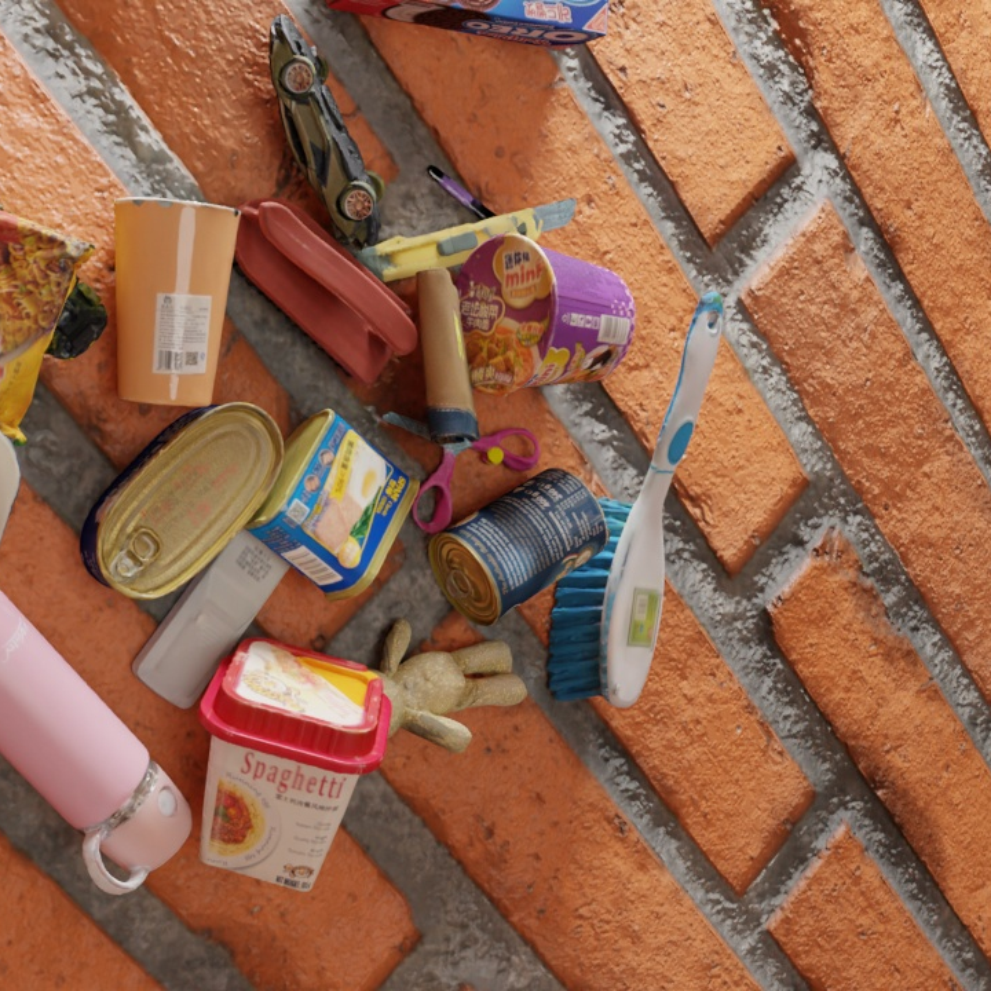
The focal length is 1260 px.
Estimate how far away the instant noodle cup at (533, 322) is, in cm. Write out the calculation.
Endpoints: (459, 312), (635, 312)
True size ≈ 12.6 cm
Size in pixels = 635 - 459 = 176 px
Depth = focal length * true size / size in pixels = 1260 * 12.6 / 176 = 90.2 cm
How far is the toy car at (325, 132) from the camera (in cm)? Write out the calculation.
Endpoints: (272, 20), (377, 242)
True size ≈ 16.1 cm
Size in pixels = sqrt((377 - 272)^2 + (242 - 20)^2) = 246 px
Depth = focal length * true size / size in pixels = 1260 * 16.1 / 246 = 82.5 cm
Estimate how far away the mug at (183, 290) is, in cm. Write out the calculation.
Endpoints: (177, 200), (160, 405)
True size ≈ 12.8 cm
Size in pixels = sqrt((177 - 160)^2 + (405 - 200)^2) = 206 px
Depth = focal length * true size / size in pixels = 1260 * 12.8 / 206 = 78.3 cm
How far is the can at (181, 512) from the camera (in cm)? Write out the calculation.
Endpoints: (265, 410), (100, 583)
True size ≈ 15.3 cm
Size in pixels = sqrt((265 - 100)^2 + (583 - 410)^2) = 239 px
Depth = focal length * true size / size in pixels = 1260 * 15.3 / 239 = 80.7 cm
